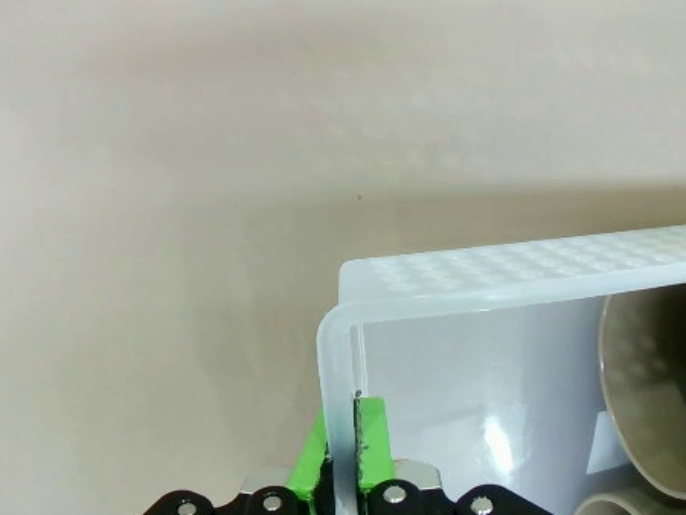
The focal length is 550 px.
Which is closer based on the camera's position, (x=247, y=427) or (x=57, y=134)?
(x=57, y=134)

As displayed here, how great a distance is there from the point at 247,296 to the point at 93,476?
134 millimetres

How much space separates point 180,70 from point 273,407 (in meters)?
0.14

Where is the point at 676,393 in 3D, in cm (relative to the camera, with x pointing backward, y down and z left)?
(-20.2, 5.8, -14.3)

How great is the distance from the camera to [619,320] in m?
0.20

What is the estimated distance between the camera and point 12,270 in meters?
0.22

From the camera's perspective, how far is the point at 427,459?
22.2 centimetres

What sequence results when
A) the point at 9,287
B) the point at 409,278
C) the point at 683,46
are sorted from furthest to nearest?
the point at 9,287, the point at 683,46, the point at 409,278

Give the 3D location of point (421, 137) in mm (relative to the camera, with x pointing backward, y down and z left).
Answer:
(-202, -45, -29)

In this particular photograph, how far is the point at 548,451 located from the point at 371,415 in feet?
0.43

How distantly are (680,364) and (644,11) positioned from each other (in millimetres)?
149

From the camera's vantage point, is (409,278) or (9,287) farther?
(9,287)

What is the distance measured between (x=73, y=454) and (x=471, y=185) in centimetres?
22.8

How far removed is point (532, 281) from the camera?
12.7 cm

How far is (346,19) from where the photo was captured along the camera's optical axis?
0.623ft

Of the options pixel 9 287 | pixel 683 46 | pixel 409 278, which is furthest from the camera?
pixel 9 287

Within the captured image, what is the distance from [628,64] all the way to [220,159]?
0.547ft

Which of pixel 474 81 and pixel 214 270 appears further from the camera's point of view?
pixel 214 270

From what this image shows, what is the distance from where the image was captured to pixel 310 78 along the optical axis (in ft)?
0.64

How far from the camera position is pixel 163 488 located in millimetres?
248

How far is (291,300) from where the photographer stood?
0.721 ft

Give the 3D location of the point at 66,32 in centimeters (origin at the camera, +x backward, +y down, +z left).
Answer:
(-18.9, -9.1, 11.0)

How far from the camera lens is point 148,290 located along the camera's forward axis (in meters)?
0.22
